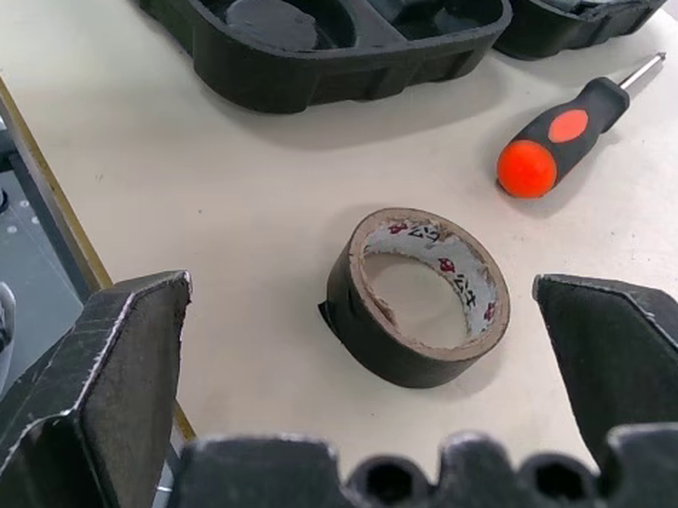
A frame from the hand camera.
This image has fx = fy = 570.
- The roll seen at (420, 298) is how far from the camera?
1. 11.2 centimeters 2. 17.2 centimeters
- 2.
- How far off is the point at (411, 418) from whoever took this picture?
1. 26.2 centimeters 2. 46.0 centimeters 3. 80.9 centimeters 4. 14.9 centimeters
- 4.
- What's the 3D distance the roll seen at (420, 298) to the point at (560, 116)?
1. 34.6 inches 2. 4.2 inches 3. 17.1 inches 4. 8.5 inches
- 2.
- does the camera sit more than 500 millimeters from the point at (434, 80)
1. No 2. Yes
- 1.
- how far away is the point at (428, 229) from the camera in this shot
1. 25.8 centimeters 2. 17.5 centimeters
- 2.
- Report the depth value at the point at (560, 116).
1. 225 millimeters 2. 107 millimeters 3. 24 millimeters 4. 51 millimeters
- 1.
